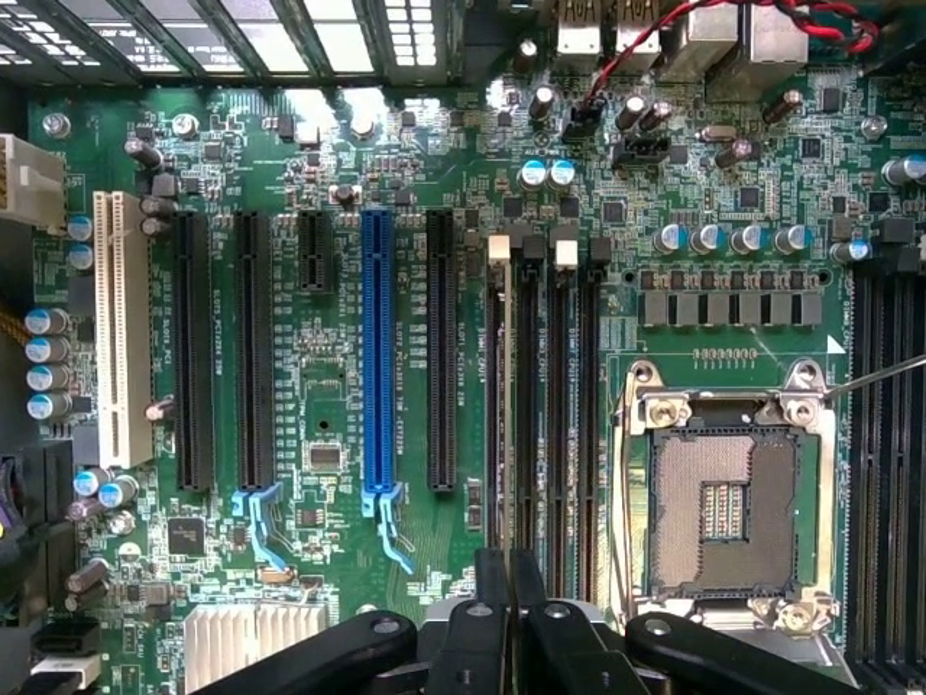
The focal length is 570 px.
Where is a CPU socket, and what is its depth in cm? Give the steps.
Position in the image: (722, 507)
Edges: (717, 389), (719, 619)
Span in pixels = sqrt((719 - 717)^2 + (619 - 389)^2) = 230 px
Actual span: about 7.9 cm
Depth = focal length * actual span / span in pixels = 570 * 7.9 / 230 = 19.6 cm
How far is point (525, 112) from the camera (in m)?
0.189
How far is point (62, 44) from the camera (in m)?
0.161
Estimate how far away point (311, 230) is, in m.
0.182
